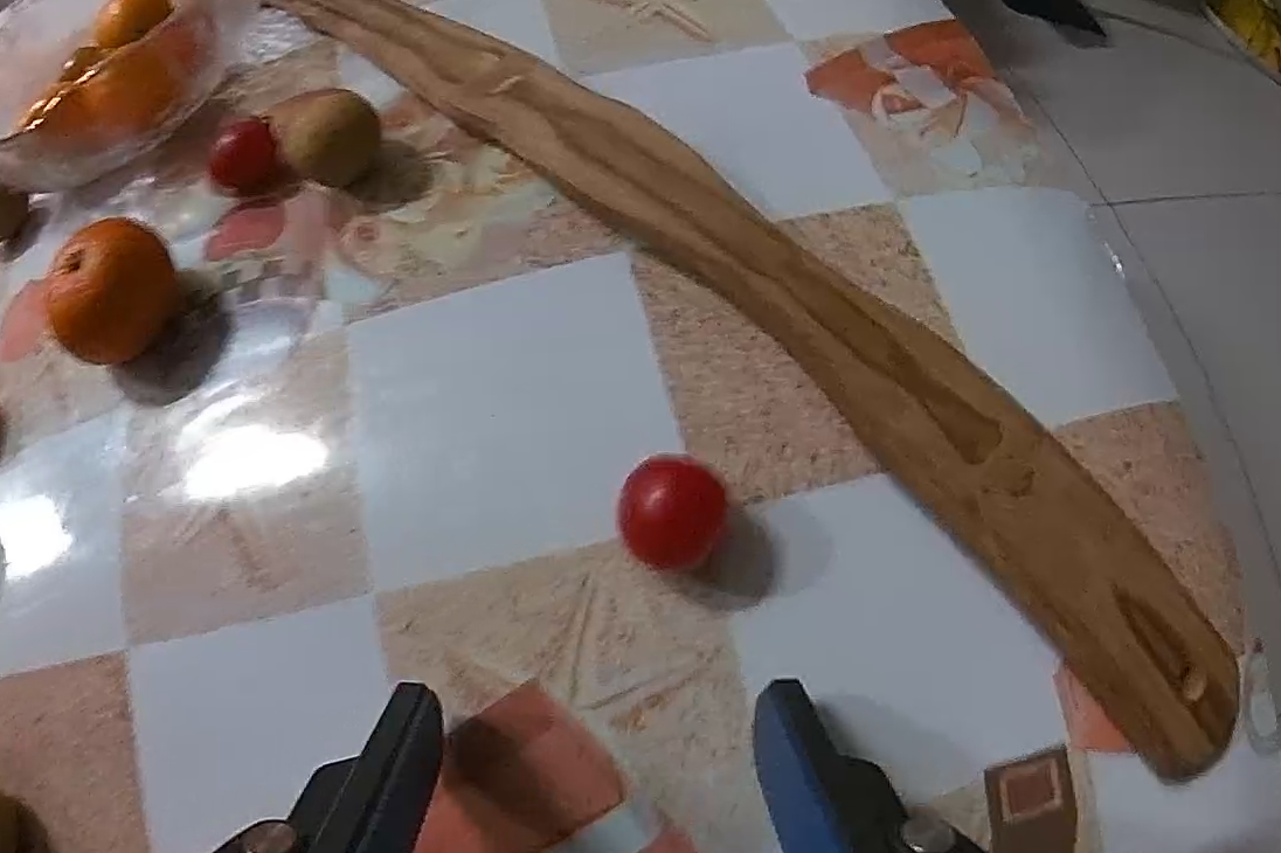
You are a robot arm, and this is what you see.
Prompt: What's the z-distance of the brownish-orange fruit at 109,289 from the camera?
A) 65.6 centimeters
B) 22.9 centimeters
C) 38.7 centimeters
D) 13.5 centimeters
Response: D

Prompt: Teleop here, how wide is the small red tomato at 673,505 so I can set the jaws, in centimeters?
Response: 1.8 centimeters

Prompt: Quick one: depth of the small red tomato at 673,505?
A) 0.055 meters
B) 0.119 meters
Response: B

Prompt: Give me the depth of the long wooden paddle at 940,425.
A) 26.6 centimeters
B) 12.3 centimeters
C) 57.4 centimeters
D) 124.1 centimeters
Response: B

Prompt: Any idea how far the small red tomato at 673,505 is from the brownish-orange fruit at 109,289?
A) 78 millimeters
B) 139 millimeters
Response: B

